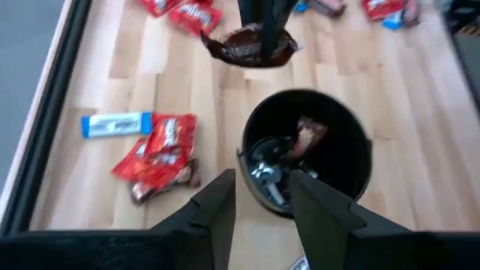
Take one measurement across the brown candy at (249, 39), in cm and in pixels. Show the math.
Physical size ~ 3.3 cm
Endpoints: (249, 24), (249, 67)
Apparent size = 67 - 24 = 43 px
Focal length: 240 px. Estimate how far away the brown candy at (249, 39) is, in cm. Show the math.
Depth = focal length * physical size / apparent size = 240 * 3.3 / 43 = 18.4 cm
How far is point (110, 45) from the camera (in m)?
0.402
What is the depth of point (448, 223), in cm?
37.8
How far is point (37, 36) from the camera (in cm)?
132.1
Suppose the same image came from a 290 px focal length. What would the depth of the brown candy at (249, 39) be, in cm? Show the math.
Depth = focal length * physical size / apparent size = 290 * 3.3 / 43 = 22.3 cm
